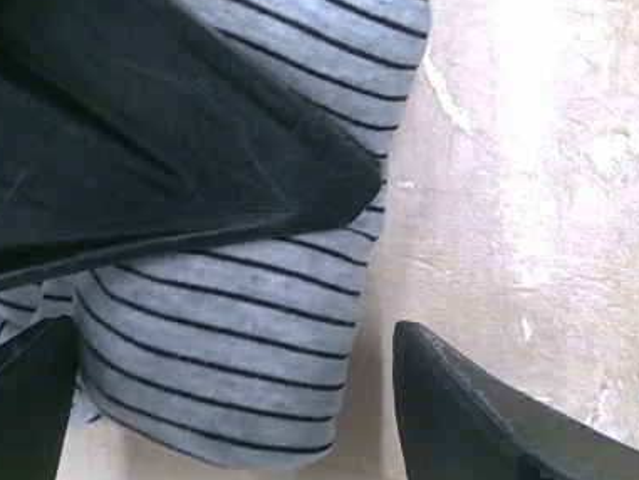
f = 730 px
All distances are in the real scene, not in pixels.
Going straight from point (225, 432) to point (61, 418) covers three centimetres.
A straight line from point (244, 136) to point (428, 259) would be seven centimetres long.
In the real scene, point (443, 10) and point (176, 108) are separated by eight centimetres, point to point.
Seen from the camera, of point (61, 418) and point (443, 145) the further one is point (443, 145).
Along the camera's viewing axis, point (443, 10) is seventeen centimetres out.
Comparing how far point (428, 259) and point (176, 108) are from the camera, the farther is point (428, 259).
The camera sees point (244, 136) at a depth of twelve centimetres.
